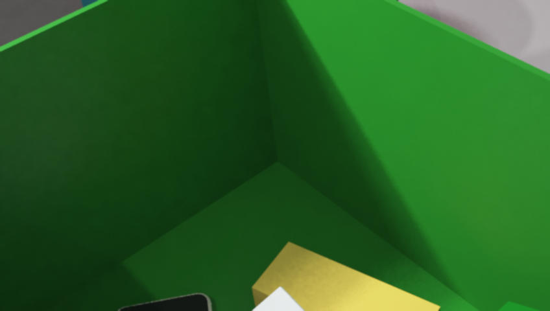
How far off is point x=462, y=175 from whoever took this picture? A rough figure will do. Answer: 492 mm
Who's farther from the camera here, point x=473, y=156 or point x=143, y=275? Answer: point x=143, y=275
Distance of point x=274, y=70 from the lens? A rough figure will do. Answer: 615 mm
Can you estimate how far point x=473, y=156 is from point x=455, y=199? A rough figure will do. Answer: 46 mm
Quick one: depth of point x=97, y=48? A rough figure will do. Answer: 512 mm
